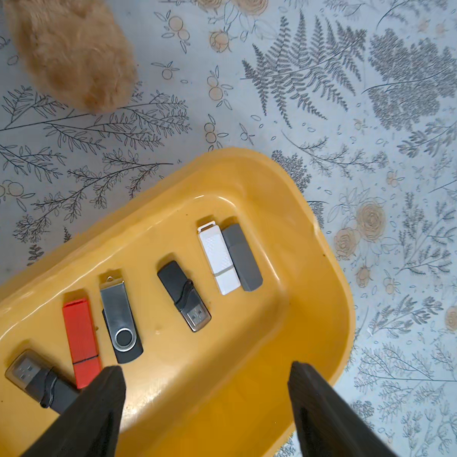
Centering the tool tip on the storage box seen at <326, 257> calls for a sideways translation of 85 mm right.
